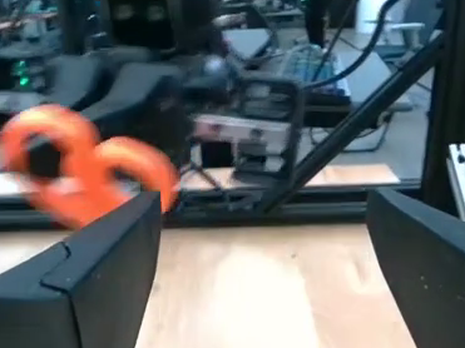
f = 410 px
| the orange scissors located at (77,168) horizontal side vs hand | left |
